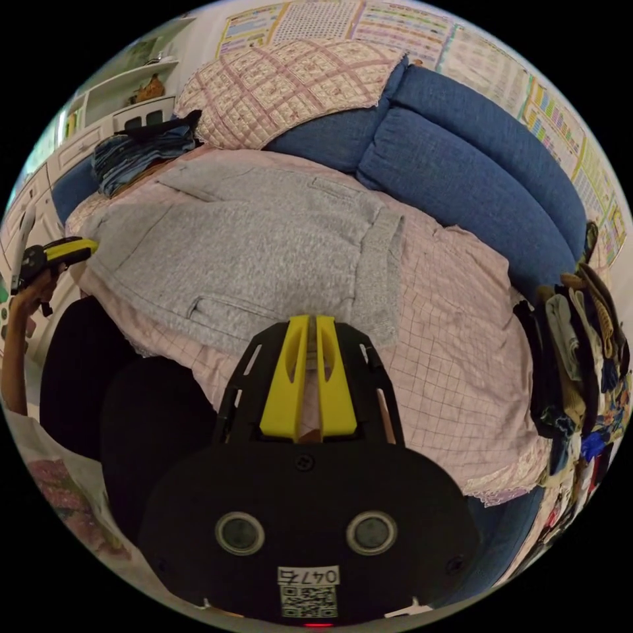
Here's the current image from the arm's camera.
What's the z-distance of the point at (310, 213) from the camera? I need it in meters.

0.435

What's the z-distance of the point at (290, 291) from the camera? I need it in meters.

0.302

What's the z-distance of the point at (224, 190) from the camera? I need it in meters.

0.425

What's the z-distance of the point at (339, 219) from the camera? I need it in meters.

0.408

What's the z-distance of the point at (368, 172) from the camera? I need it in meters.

0.636

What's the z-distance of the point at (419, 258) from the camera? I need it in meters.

0.470

